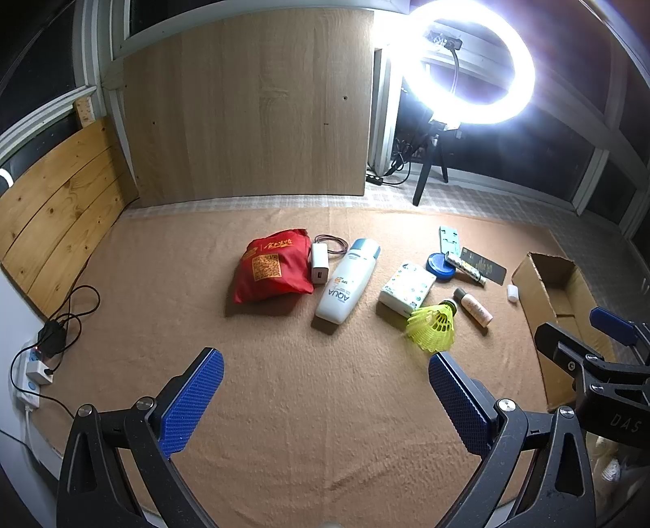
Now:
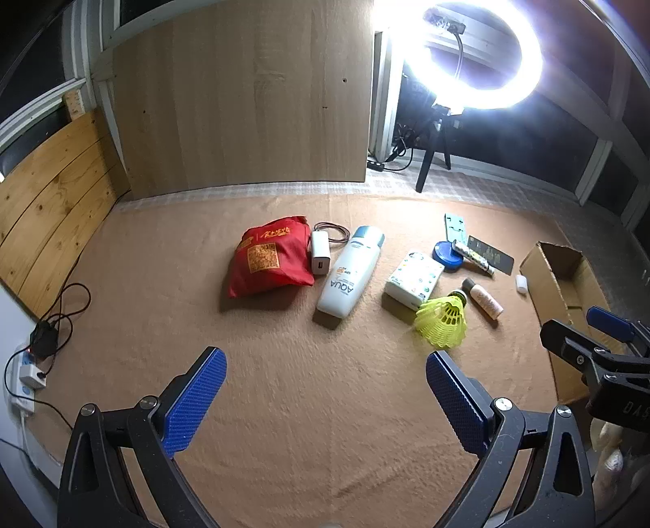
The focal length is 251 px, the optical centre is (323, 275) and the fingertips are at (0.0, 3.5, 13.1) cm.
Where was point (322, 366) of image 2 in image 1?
[320, 368]
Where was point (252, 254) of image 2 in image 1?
[257, 264]
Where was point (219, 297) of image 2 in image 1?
[224, 303]
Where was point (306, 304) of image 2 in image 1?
[306, 310]
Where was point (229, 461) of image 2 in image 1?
[230, 454]
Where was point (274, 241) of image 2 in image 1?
[277, 251]
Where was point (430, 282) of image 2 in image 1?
[421, 291]
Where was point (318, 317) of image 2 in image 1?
[316, 322]
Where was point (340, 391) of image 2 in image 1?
[335, 391]
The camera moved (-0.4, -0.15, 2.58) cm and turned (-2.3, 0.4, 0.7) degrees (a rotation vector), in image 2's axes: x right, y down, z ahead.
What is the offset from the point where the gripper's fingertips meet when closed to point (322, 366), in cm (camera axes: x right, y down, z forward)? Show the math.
Match in image 1: (320, 368)
Lens distortion: small
Corrected for the turn = (320, 368) rotated by (2.3, -0.4, -0.7) degrees = (319, 357)
Shift in y = 357 − 366 = -9 px, too small to triangulate
Estimated depth ≈ 26.4 cm
Right of the camera ≈ -0.1 cm
Down from the camera ≈ 10.0 cm
From the fingertips = (right, down, depth) − fingertips = (-0.1, 10.0, 26.4) − (0.0, 3.5, 13.1) = (-0.1, 6.5, 13.3) cm
If I closed now, would that point be between the fingertips? no
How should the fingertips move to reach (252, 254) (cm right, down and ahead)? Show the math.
Match in image 1: (257, 264)
Lens distortion: small
Corrected for the turn = (257, 264) rotated by (2.3, -0.4, -0.7) degrees = (255, 255)
Shift in x = 255 − 252 = 3 px, too small to triangulate
Estimated depth ≈ 30.5 cm
Right of the camera ≈ -8.9 cm
Down from the camera ≈ -2.6 cm
From the fingertips = (right, down, depth) − fingertips = (-8.9, -2.6, 30.5) − (0.0, 3.5, 13.1) = (-8.9, -6.1, 17.4) cm
If I closed now, would that point be between the fingertips? no
